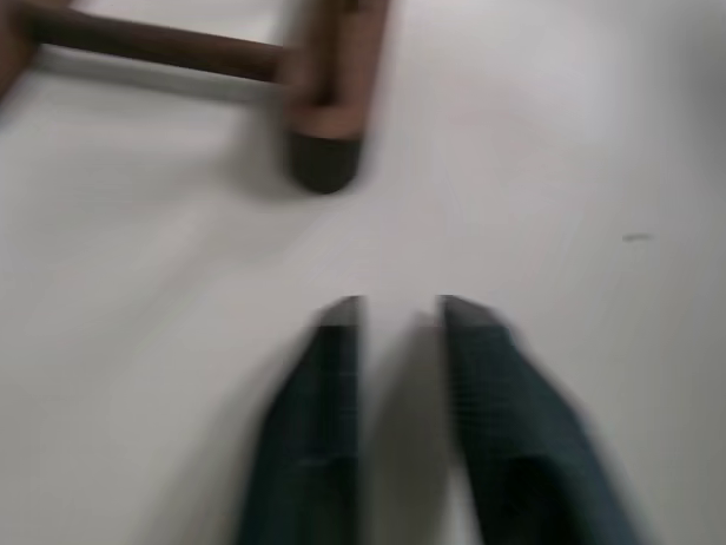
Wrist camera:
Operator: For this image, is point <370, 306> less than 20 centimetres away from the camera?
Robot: Yes
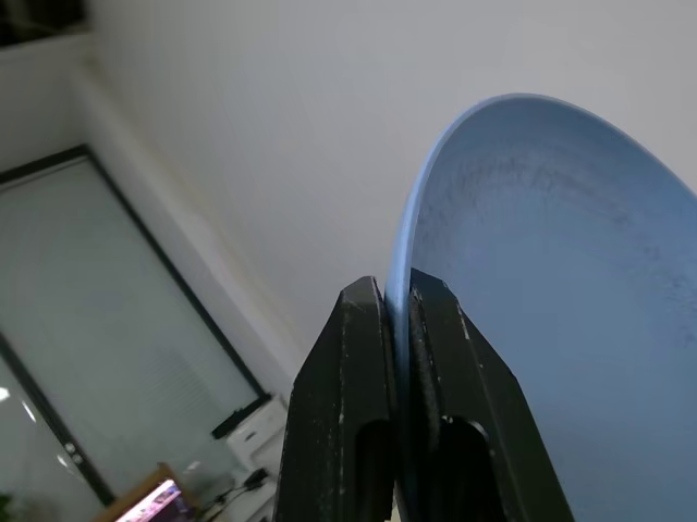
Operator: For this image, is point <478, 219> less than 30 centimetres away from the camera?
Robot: Yes
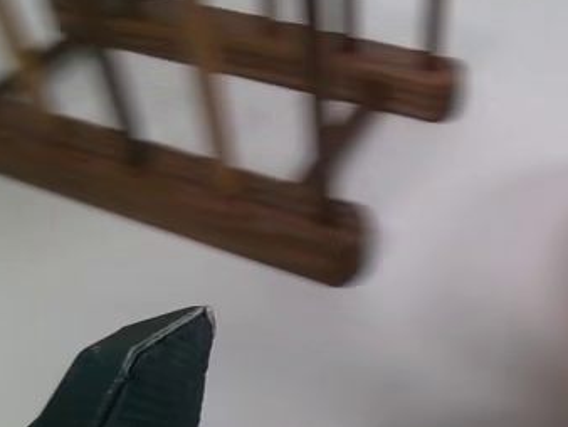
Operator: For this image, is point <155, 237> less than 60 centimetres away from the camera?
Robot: Yes
